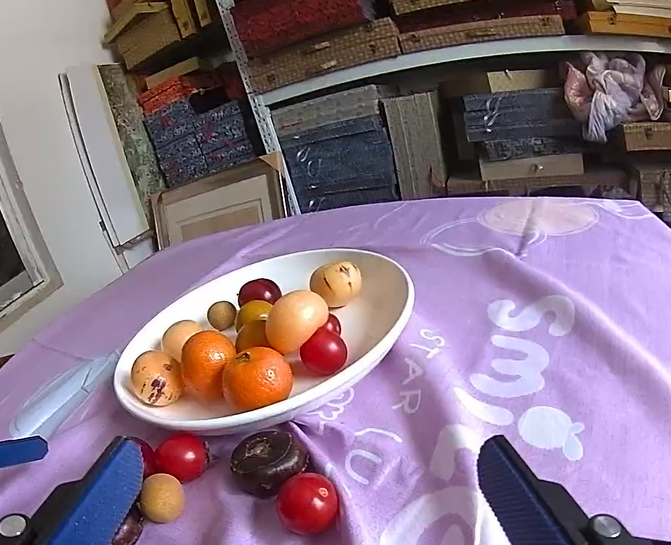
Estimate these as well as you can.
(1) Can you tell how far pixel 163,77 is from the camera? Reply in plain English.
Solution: Roughly 1577 millimetres from the viewpoint.
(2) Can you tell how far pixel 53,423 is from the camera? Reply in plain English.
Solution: Roughly 314 millimetres from the viewpoint.
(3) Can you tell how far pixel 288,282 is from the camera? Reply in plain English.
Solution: Roughly 427 millimetres from the viewpoint.
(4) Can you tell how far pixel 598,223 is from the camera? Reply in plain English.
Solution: Roughly 421 millimetres from the viewpoint.
